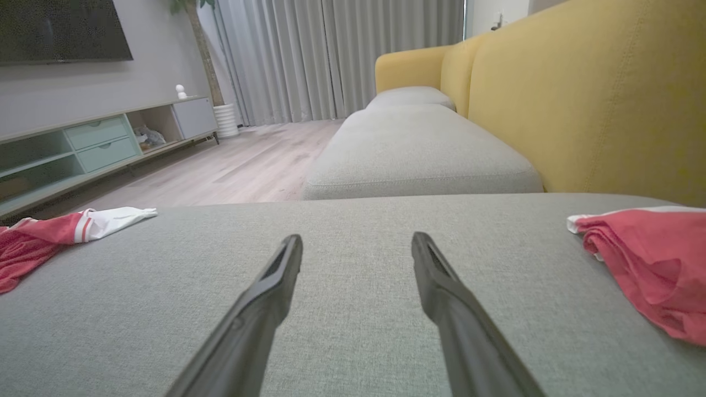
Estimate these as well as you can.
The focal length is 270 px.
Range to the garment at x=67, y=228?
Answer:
Roughly 1.3 feet
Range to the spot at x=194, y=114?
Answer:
Roughly 8.4 feet
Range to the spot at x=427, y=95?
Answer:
Roughly 6.2 feet
